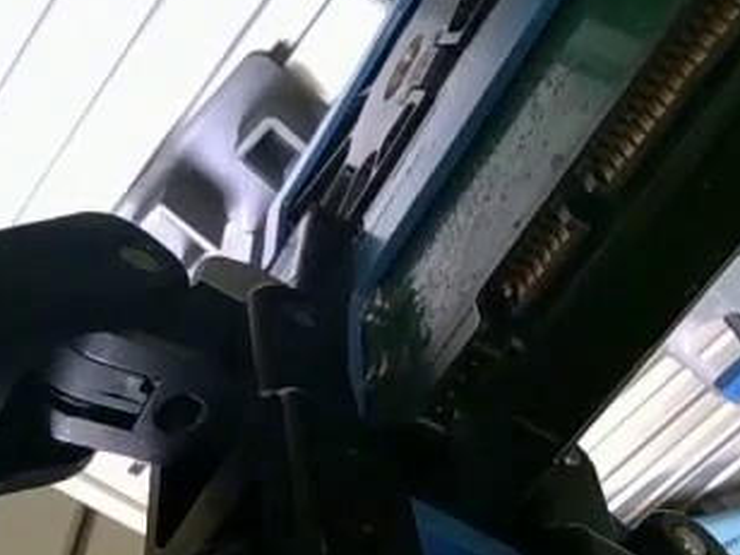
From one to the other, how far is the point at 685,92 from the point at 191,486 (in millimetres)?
70

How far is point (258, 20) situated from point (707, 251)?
0.39 meters

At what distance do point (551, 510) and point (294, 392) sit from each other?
0.04m

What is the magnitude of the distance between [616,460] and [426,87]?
1.579 feet

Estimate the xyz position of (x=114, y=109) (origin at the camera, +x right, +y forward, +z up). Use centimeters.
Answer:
(-12.9, 48.3, 8.4)

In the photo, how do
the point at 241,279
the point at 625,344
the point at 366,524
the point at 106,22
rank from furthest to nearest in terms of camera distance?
the point at 106,22
the point at 241,279
the point at 625,344
the point at 366,524

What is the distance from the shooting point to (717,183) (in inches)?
3.96

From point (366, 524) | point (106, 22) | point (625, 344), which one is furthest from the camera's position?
point (106, 22)

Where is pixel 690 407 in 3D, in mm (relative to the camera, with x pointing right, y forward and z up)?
(192, 569, -78)

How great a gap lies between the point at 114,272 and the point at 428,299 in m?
0.04

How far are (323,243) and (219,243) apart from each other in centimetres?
36.5

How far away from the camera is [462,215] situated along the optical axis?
123 mm

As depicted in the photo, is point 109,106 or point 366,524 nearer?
point 366,524

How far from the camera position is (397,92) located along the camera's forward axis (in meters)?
0.16

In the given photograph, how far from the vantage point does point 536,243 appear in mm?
108

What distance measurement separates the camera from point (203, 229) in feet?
1.62

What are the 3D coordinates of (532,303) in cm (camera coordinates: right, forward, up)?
(1.8, 10.8, -0.3)

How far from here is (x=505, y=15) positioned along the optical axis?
129 mm

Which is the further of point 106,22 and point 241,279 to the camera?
point 106,22

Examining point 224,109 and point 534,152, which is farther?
point 224,109

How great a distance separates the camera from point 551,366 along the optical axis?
4.32 inches

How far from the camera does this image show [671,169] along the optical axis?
101 millimetres

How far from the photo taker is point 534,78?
0.392ft
